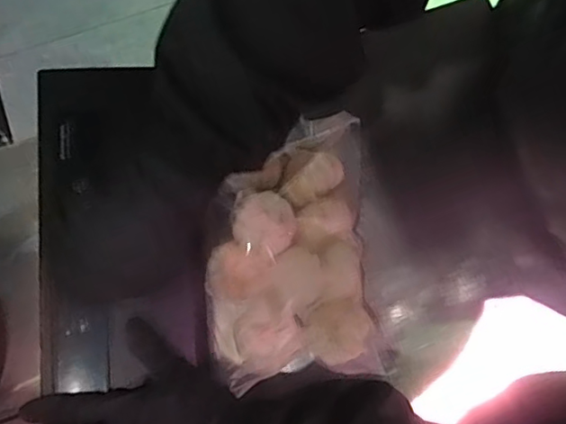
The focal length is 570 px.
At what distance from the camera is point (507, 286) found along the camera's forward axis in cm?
55.6

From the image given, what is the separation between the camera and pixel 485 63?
1.922 feet

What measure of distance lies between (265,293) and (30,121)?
1210 millimetres

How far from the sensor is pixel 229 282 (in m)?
0.511

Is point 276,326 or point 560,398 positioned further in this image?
point 276,326

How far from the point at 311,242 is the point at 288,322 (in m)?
0.075

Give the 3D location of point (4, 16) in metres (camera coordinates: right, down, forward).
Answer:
(-0.734, -0.515, 1.492)

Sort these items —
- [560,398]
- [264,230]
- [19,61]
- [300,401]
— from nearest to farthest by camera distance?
[560,398]
[300,401]
[264,230]
[19,61]

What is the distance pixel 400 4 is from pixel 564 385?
23.5 centimetres

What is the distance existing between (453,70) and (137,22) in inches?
44.90

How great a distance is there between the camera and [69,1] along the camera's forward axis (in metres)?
1.503

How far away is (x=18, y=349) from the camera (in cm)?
53.6

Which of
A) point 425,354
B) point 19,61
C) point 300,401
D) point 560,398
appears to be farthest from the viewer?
point 19,61

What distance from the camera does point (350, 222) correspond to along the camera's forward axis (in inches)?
20.25

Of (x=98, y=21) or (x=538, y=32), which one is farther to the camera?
(x=98, y=21)

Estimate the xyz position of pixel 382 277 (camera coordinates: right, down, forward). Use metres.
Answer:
(0.097, 0.064, 0.550)

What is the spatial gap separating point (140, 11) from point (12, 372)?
3.939ft

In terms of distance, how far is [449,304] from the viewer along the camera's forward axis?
54.8 cm

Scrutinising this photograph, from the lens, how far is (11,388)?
0.525 meters

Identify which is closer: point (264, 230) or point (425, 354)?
point (264, 230)

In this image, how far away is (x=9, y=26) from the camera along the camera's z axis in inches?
58.65

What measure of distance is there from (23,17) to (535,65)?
1367mm

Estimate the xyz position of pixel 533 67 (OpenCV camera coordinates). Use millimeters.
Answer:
(255, -147, 577)
